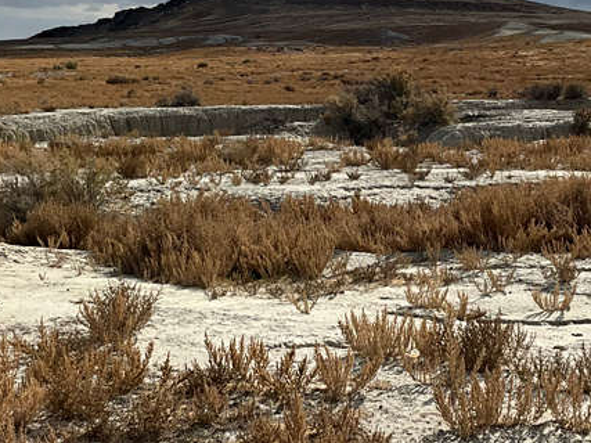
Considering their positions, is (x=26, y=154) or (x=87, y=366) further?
(x=26, y=154)

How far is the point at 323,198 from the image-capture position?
40.9ft

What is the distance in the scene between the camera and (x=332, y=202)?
11.1 meters

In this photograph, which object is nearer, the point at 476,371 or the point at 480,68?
the point at 476,371

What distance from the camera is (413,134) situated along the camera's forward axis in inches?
805

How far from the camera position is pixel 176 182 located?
13987 mm

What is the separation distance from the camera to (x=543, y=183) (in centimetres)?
1049

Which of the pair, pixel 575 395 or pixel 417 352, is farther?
pixel 417 352

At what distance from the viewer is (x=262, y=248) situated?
8.53 meters

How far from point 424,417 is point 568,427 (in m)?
0.84

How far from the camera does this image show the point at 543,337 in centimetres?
608

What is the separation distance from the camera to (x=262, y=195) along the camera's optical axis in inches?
503

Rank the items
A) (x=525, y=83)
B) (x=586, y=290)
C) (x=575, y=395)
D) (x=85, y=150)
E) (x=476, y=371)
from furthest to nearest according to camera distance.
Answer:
(x=525, y=83) > (x=85, y=150) > (x=586, y=290) > (x=476, y=371) > (x=575, y=395)

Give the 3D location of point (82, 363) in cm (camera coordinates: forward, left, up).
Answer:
(538, 138, -92)

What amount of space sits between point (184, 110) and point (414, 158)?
11813 millimetres

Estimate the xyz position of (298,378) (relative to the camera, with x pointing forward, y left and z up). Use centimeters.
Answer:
(508, -2, -98)

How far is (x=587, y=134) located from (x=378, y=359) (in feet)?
55.5

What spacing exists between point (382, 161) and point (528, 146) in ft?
13.2

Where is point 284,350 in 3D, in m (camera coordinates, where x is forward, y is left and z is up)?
(5.96, 0.07, -0.95)

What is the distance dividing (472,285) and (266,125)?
722 inches

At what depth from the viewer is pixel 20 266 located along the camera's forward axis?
8996 millimetres

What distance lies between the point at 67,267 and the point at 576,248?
554cm

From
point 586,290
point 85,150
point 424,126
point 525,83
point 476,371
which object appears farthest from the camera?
point 525,83
